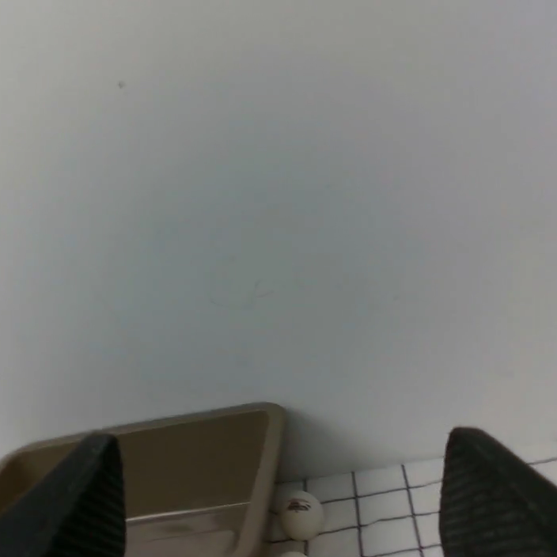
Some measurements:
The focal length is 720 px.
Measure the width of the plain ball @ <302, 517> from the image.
3.8 cm

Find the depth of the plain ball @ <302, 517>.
61.2 cm

